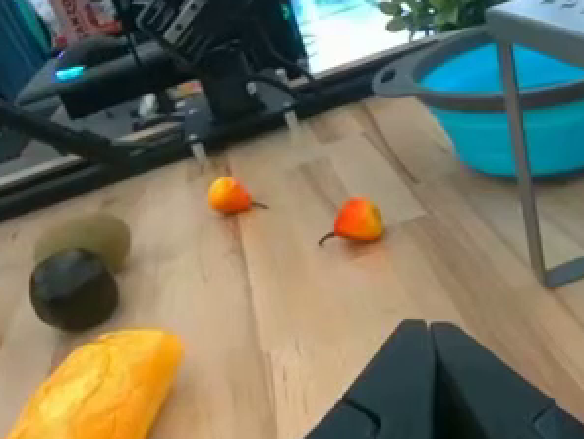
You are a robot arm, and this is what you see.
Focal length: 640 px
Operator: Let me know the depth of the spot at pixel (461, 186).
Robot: 18.7 in or so.
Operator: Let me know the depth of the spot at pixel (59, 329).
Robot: 18.2 in or so.
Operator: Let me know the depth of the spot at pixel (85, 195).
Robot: 28.8 in or so.
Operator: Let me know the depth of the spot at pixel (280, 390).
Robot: 13.4 in or so.
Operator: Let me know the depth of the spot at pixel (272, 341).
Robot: 15.0 in or so.
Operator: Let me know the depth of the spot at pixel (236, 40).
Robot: 27.4 in or so.
